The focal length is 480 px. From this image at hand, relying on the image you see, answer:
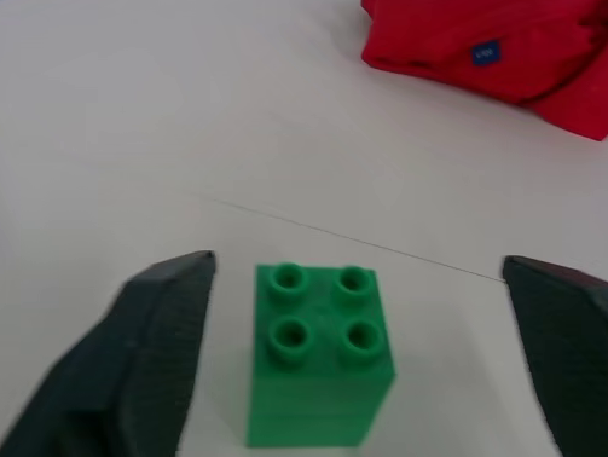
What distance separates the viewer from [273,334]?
9.7 centimetres

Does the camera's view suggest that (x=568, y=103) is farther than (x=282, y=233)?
Yes

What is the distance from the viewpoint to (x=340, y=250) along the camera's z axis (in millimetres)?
178

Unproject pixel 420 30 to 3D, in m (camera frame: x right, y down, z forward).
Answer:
(0.075, -0.128, 0.306)

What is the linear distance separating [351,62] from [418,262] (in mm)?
188

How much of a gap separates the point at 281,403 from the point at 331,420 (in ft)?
0.050

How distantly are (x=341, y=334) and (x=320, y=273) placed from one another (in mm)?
20

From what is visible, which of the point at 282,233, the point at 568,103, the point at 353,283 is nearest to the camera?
the point at 353,283

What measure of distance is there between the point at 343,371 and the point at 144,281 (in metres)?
0.044

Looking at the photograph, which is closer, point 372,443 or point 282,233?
point 372,443

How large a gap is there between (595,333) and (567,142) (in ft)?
0.787

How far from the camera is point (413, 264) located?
0.569ft

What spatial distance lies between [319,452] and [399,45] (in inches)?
10.61

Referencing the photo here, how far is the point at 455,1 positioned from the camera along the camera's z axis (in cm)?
29.6

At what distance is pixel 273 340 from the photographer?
0.315 feet

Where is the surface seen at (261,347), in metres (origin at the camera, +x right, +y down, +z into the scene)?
(-0.009, 0.025, 0.101)

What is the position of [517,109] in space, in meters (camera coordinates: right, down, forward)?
(0.134, -0.075, 0.293)

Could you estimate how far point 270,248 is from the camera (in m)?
0.176

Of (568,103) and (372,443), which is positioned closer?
(372,443)

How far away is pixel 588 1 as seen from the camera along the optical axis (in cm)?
25.5

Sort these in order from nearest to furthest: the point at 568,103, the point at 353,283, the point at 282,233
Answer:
1. the point at 353,283
2. the point at 282,233
3. the point at 568,103

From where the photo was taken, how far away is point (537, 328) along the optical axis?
0.085 m

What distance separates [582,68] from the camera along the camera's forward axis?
0.269 metres
